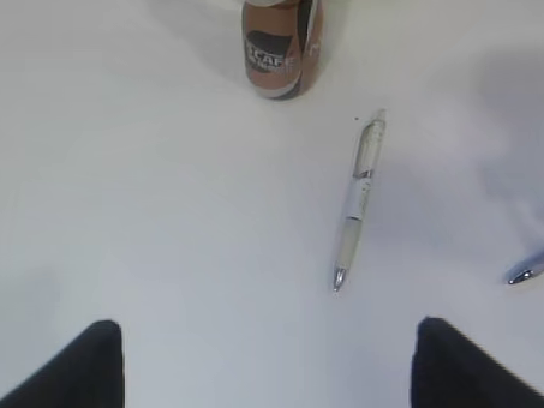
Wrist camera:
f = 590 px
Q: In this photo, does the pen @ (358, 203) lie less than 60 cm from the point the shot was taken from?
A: yes
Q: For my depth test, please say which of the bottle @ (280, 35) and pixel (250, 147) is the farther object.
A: pixel (250, 147)
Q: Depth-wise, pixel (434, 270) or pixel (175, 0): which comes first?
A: pixel (434, 270)
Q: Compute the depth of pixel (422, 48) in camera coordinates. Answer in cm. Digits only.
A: 48.4
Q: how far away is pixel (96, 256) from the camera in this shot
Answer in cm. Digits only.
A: 42.7
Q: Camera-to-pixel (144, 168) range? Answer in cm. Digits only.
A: 45.0
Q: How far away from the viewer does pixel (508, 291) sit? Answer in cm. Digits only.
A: 41.8
